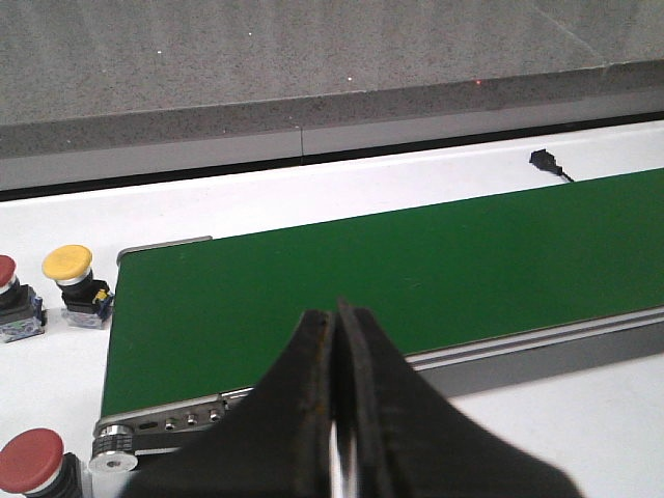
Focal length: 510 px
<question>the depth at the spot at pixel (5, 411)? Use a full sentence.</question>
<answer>From the look of it, the spot at pixel (5, 411) is 403 mm from the camera.</answer>
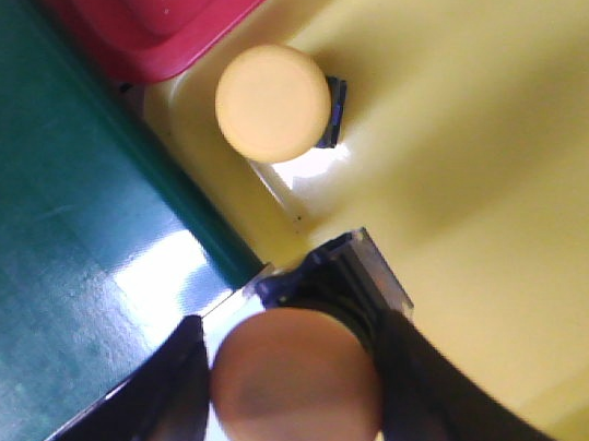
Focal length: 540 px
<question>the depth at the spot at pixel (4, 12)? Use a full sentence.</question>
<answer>From the look of it, the spot at pixel (4, 12) is 195 mm from the camera.</answer>
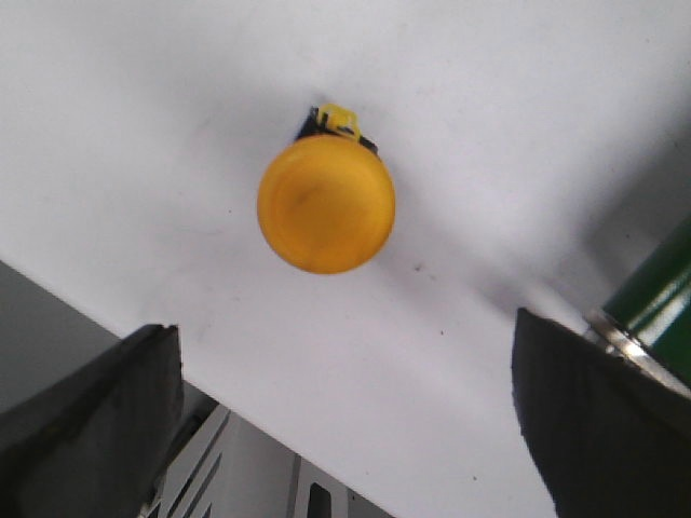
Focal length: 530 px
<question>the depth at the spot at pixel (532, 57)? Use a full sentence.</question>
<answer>From the look of it, the spot at pixel (532, 57) is 209 mm from the camera.</answer>
